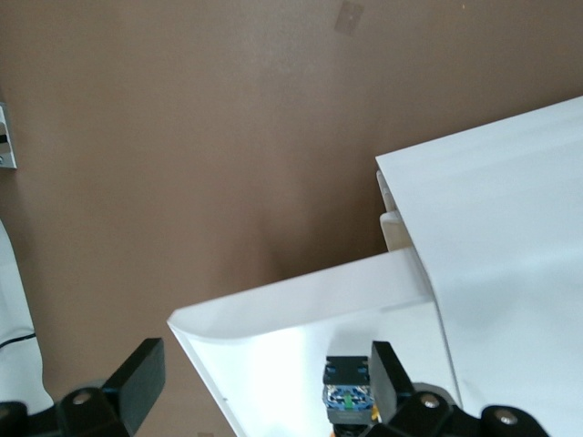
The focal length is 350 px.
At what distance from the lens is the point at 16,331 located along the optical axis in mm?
569

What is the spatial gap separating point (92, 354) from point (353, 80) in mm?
585

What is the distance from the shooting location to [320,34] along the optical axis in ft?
1.242

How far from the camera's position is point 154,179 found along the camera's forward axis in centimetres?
45.7

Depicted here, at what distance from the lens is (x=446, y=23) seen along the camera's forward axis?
364 mm

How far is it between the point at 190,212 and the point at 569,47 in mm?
467

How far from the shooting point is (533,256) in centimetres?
15.6

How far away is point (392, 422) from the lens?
9.6 centimetres

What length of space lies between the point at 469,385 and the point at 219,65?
38.4 centimetres

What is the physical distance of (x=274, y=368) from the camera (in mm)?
287

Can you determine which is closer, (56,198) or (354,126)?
(354,126)

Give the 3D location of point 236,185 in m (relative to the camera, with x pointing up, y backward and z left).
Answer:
(0.044, -0.450, 0.073)

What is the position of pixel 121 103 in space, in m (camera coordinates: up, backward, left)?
(0.142, -0.425, 0.209)

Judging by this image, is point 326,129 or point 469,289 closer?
point 469,289

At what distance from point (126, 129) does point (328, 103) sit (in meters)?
0.252

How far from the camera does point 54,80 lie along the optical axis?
1.388 feet

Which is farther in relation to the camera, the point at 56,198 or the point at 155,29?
the point at 56,198

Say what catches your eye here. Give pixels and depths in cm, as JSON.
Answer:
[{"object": "button", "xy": [348, 392], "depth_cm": 24.9}]
